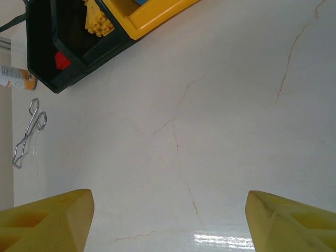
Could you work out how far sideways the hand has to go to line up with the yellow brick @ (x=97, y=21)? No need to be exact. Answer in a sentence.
For the fingers to line up with the yellow brick @ (x=97, y=21), the hand should shift 11cm left.
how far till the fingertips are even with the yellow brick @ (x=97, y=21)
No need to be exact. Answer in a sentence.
Counting only the direction the gripper points, the yellow brick @ (x=97, y=21) is ahead of the jaw tips by 27cm.
